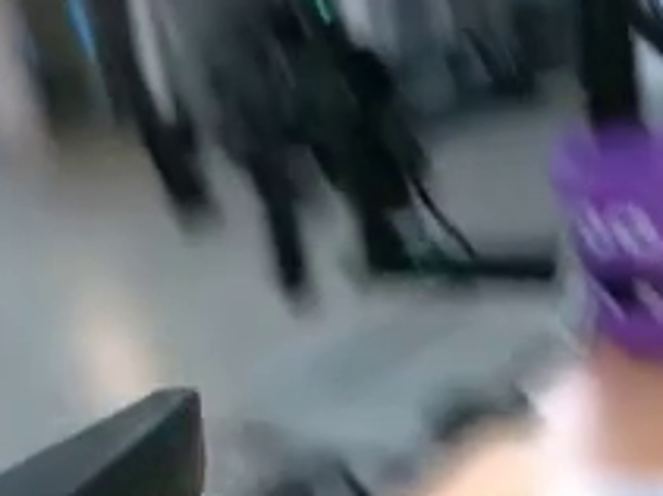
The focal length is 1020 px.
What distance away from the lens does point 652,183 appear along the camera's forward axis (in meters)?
0.600

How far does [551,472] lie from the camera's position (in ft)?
1.745

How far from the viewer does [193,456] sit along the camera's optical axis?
0.346 ft

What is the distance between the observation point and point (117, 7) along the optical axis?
14.356 feet

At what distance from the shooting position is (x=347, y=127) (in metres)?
0.896

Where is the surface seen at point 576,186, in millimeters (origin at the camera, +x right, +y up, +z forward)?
(158, 39, 640)

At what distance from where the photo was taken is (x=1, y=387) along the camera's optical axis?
3.405 metres

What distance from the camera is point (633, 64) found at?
2.438ft

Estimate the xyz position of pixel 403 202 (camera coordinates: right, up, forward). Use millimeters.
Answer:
(68, 41, 919)

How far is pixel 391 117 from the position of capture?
894mm

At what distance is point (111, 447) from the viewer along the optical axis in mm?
91
